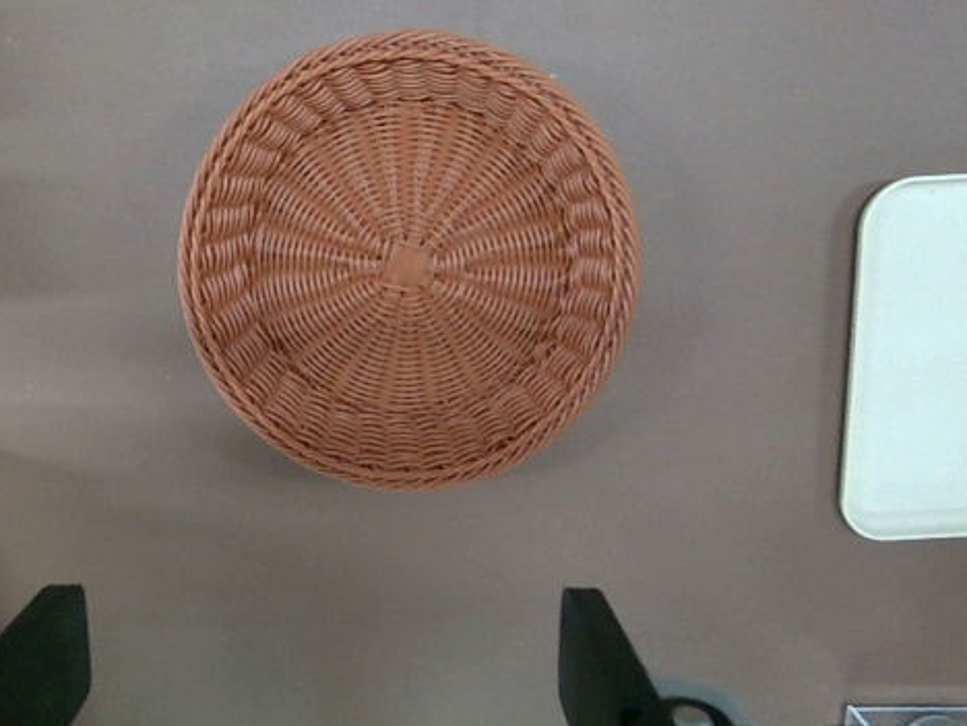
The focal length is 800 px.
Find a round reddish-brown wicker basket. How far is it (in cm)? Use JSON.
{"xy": [410, 259], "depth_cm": 54.9}
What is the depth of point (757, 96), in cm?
53.4
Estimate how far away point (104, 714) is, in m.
0.649
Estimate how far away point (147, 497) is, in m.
0.608
